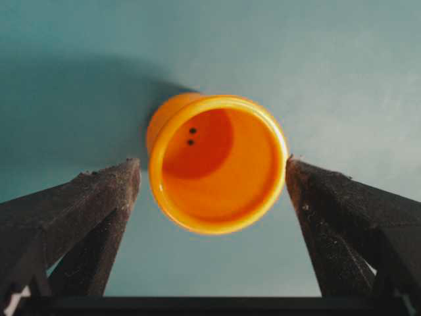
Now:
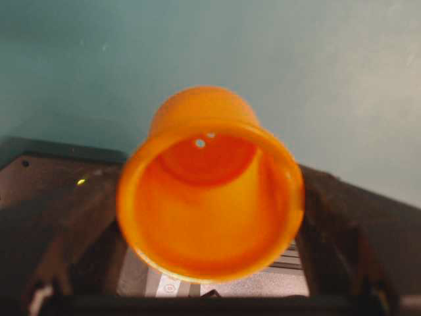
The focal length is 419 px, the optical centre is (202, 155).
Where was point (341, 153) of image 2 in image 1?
hidden
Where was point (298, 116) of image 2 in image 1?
hidden
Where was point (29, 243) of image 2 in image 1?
on the gripper
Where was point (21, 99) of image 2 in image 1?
out of view
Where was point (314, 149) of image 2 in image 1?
[279, 212]
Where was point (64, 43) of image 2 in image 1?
out of view
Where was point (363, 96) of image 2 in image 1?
[332, 139]
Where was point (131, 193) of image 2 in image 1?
moved
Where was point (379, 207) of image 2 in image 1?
on the gripper
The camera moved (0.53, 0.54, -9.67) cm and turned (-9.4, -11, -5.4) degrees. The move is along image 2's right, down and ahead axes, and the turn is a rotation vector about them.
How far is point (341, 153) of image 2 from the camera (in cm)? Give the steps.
In image 1: hidden, so can't triangulate
Estimated depth ≈ 36.8 cm
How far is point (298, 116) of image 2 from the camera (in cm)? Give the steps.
In image 1: hidden, so can't triangulate
Estimated depth ≈ 35.1 cm
